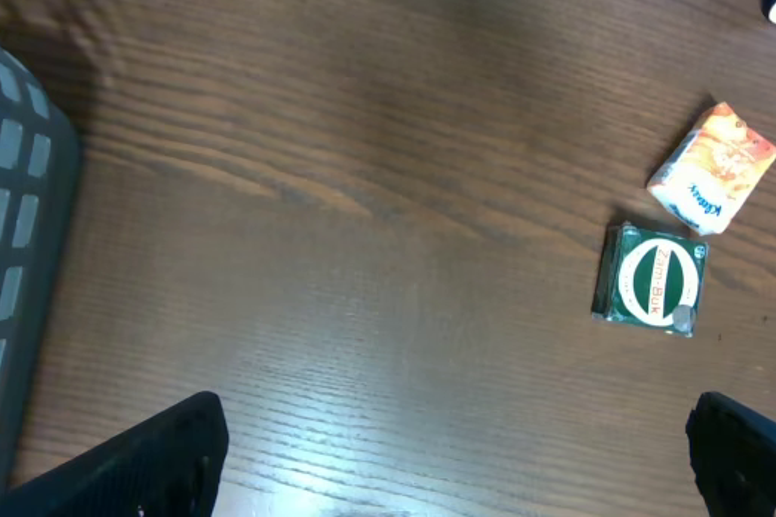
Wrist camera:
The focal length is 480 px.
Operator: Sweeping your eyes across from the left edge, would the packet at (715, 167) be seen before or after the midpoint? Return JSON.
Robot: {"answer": "after"}
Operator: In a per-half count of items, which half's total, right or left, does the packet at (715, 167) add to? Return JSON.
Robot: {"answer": "right"}
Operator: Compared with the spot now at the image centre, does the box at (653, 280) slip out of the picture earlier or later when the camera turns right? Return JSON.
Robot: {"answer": "later"}
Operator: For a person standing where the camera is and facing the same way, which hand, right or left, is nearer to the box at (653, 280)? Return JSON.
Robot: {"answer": "right"}
